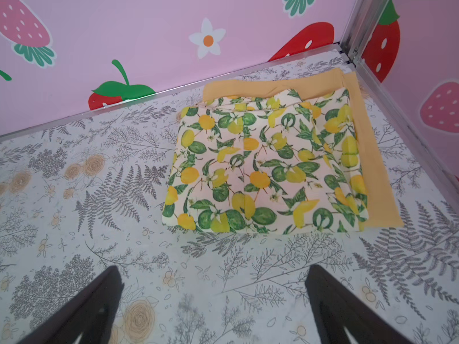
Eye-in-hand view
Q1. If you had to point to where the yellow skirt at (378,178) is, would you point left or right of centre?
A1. right

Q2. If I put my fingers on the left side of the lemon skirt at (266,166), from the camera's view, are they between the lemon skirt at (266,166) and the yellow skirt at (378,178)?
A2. no

